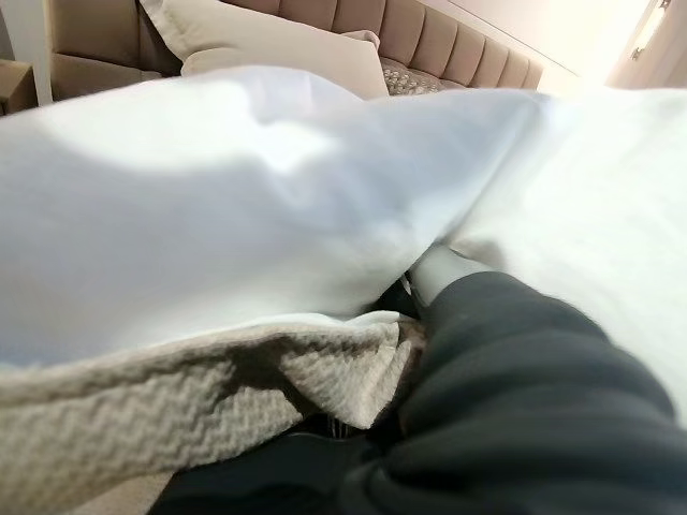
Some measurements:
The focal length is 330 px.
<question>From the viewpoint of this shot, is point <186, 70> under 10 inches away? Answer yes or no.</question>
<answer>no</answer>
